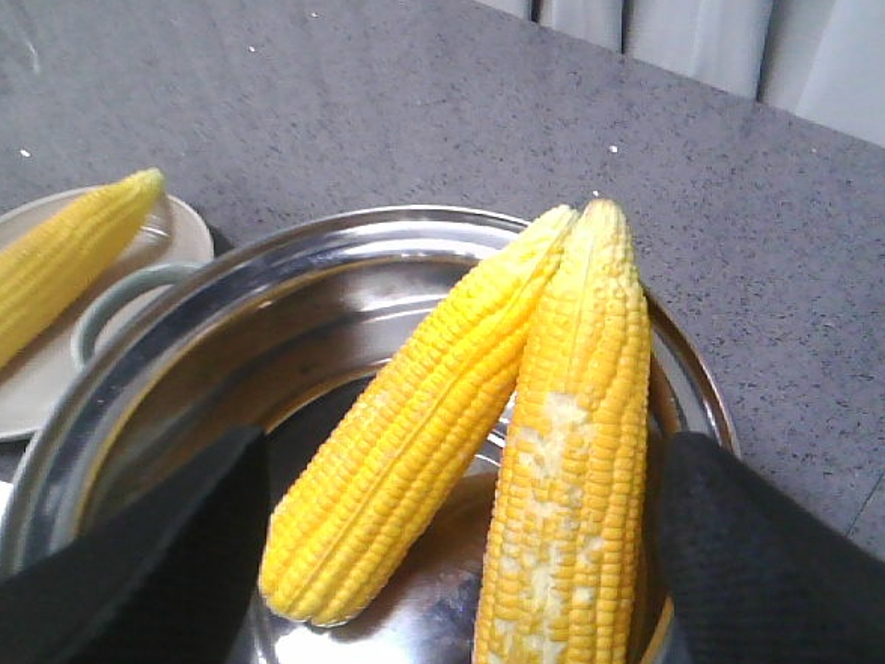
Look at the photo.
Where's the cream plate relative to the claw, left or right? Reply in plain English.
From the hand's current position, the cream plate is to the left.
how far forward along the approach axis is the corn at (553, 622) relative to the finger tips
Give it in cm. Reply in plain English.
Ignoring sideways offset, the corn at (553, 622) is ahead of the fingertips along the gripper's axis by 8.2 cm.
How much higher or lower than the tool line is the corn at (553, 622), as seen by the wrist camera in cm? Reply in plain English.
The up/down offset of the corn at (553, 622) from the tool axis, in the gripper's own frame, is 10.8 cm down.
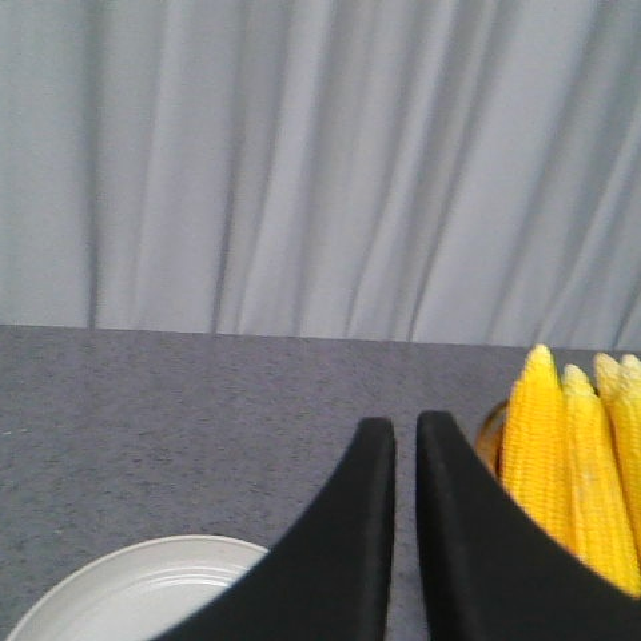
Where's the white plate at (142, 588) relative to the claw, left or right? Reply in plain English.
From the hand's current position, the white plate at (142, 588) is to the left.
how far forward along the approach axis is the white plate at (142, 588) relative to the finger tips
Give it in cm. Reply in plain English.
Ignoring sideways offset, the white plate at (142, 588) is ahead of the fingertips along the gripper's axis by 23.8 cm.
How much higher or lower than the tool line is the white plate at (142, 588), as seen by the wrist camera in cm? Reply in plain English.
The up/down offset of the white plate at (142, 588) from the tool axis, in the gripper's own frame, is 27.0 cm down.
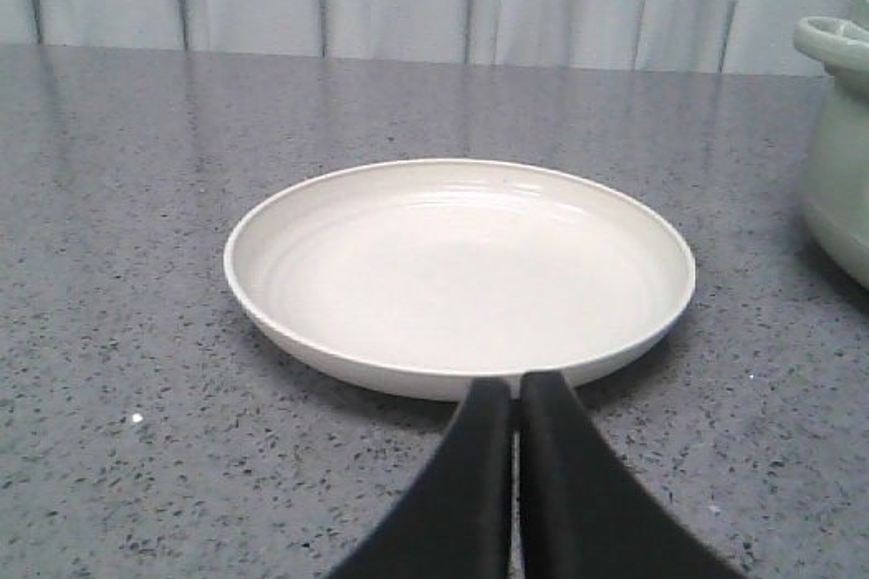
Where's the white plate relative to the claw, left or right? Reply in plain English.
From the hand's current position, the white plate is to the left.
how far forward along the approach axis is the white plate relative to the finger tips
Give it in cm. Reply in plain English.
Ignoring sideways offset, the white plate is ahead of the fingertips along the gripper's axis by 22.9 cm.
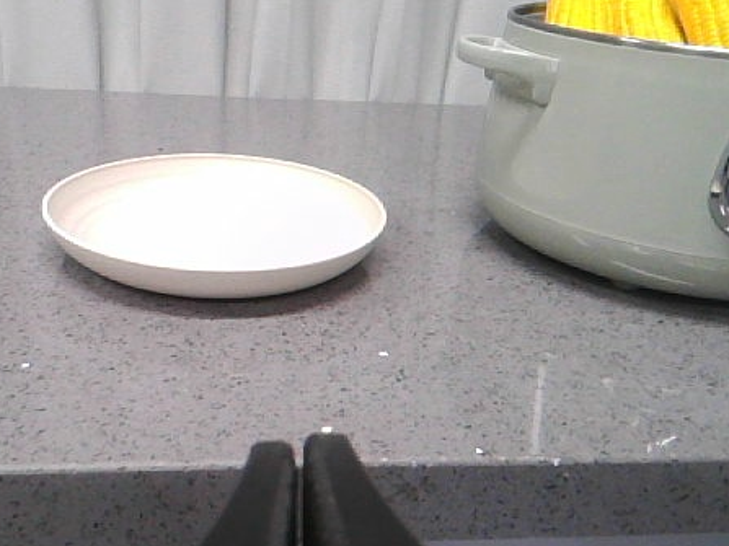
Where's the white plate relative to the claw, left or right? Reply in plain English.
From the hand's current position, the white plate is to the left.
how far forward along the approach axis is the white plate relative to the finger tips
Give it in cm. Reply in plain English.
Ignoring sideways offset, the white plate is ahead of the fingertips along the gripper's axis by 37.5 cm.
